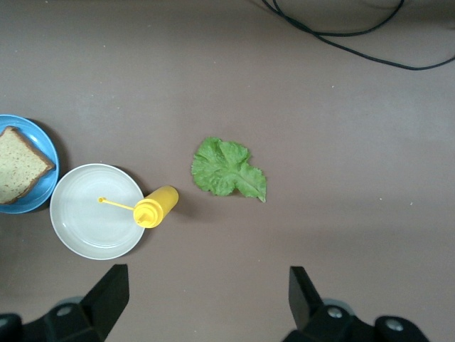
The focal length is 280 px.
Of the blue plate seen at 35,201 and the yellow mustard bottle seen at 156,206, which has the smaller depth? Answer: The yellow mustard bottle.
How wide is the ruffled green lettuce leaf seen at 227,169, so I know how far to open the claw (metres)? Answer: 0.143 metres.
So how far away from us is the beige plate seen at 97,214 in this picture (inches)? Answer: 22.5 inches.
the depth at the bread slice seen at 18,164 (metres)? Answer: 0.541 metres.
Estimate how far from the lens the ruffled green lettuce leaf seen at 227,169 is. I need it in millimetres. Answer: 550 millimetres.
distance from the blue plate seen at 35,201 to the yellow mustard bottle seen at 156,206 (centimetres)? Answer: 30.7 centimetres.
